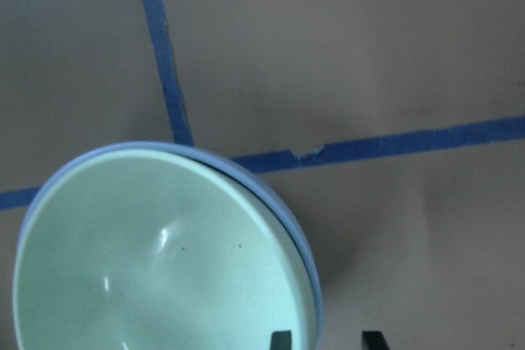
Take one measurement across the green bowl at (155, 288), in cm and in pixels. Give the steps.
Actual size ≈ 12.8 cm
Edge pixels: (13, 283), (319, 283)
Size in pixels = 319 - 13 = 306 px
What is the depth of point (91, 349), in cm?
19.8
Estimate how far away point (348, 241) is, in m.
0.213
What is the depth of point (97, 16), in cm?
20.4
